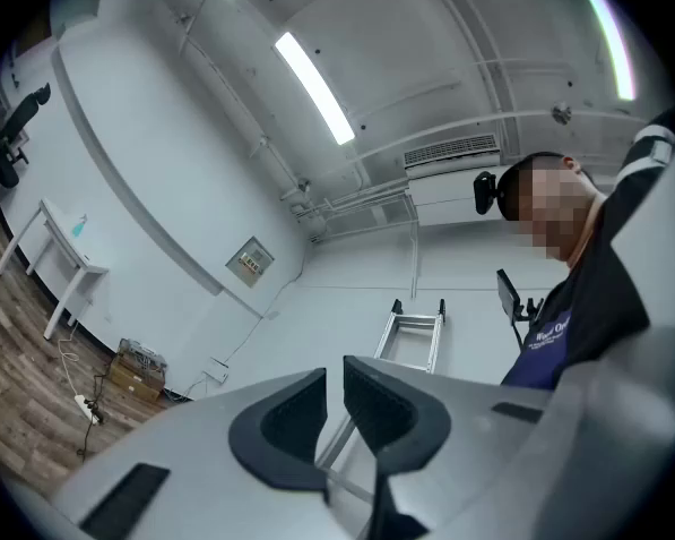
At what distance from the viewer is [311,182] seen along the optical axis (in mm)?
2075

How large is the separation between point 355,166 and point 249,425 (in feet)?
7.561

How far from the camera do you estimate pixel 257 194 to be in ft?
7.171

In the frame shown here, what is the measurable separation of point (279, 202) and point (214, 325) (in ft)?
6.562

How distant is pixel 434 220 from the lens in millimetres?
1680

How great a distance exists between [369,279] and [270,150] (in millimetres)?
2034

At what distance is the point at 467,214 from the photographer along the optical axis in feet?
4.789

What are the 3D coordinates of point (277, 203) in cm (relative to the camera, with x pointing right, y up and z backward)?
(-92.5, 104.6, -247.0)

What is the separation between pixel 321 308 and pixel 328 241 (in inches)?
52.91

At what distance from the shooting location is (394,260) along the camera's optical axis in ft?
6.220

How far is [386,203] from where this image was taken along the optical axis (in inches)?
82.80

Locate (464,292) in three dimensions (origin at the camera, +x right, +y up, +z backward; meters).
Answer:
(1.064, -0.185, -1.249)

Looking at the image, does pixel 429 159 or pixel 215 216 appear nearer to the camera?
pixel 429 159

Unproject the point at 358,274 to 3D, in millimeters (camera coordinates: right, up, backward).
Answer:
(258, -54, -2031)

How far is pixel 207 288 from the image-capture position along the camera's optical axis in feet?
5.734

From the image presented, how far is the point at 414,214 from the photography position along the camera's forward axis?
2.060 m

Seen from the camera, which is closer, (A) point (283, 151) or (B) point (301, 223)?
(A) point (283, 151)

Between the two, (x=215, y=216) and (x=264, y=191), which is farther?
(x=264, y=191)

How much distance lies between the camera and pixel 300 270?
279.2cm

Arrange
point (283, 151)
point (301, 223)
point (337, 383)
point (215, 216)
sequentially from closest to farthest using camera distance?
point (337, 383), point (215, 216), point (283, 151), point (301, 223)

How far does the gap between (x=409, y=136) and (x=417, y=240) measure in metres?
1.096

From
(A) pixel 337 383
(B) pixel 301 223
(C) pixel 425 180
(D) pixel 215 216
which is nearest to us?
(A) pixel 337 383

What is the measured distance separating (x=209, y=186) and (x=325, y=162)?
4.957ft
